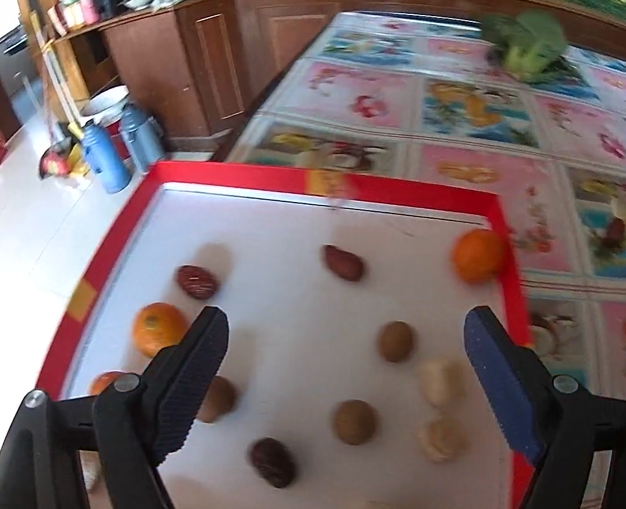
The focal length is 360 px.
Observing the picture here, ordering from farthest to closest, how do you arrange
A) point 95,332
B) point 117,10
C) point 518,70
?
point 117,10
point 518,70
point 95,332

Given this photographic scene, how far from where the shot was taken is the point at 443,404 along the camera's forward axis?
0.530 feet

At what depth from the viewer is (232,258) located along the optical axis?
23.2 centimetres

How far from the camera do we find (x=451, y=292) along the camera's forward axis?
20.8 cm

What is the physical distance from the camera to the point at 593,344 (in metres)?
0.173

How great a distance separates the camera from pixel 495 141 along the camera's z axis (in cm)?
30.0

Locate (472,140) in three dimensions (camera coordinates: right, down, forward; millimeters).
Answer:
(153, -108, 304)

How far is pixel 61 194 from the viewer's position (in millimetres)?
1592

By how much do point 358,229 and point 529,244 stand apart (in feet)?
0.425

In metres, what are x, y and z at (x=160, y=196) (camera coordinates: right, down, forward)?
(-0.125, -0.044, 0.268)

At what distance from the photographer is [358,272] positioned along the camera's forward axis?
0.688 ft

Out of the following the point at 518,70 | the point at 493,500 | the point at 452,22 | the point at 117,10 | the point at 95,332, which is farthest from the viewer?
the point at 117,10

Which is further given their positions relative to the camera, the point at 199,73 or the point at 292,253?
the point at 199,73

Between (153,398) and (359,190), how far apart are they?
0.201 metres

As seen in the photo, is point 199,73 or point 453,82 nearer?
point 453,82

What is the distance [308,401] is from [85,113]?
6.273 feet

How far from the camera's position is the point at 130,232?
0.239 metres

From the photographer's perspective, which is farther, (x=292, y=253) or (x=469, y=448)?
(x=292, y=253)

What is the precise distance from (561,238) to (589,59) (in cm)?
46.9

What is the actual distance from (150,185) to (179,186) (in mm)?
25

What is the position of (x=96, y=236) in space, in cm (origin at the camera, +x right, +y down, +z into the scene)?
(-96.6, -5.3, 136.5)

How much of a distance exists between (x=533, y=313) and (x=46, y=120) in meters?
2.463

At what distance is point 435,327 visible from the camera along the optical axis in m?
0.195
